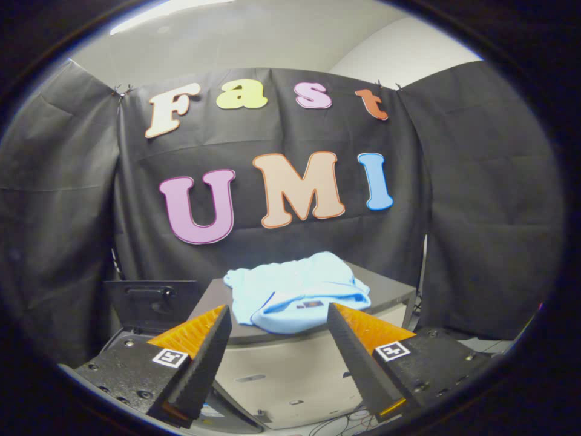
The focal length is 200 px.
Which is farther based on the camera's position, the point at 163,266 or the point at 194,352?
the point at 163,266

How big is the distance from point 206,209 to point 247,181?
0.623 ft

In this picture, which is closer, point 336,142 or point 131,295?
point 131,295

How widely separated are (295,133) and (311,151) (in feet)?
0.374

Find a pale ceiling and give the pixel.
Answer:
(263, 36)

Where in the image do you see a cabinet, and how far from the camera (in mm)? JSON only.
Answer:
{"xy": [281, 372], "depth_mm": 211}

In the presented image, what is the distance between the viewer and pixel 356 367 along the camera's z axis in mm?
66

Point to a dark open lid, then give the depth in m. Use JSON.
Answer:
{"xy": [148, 303], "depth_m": 0.416}

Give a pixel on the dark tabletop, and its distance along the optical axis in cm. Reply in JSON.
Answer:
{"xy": [384, 287], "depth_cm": 29.7}

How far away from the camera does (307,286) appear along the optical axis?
301 mm

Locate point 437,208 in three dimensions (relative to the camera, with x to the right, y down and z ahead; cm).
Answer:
(84.3, -7.2, 91.0)

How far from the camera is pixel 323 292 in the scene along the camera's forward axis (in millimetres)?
268

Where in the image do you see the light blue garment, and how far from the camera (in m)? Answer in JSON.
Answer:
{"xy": [299, 287], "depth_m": 0.303}

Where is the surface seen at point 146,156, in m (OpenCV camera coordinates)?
(-0.578, -0.296, 0.612)

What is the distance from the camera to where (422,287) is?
3.175 ft

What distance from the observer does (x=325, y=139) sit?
31.54 inches

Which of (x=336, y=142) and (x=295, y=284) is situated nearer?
(x=295, y=284)

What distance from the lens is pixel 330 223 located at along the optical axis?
2.526ft

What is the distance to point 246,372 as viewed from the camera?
0.200 meters

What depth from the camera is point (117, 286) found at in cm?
39.1

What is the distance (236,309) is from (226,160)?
606mm

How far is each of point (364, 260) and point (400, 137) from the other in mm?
814
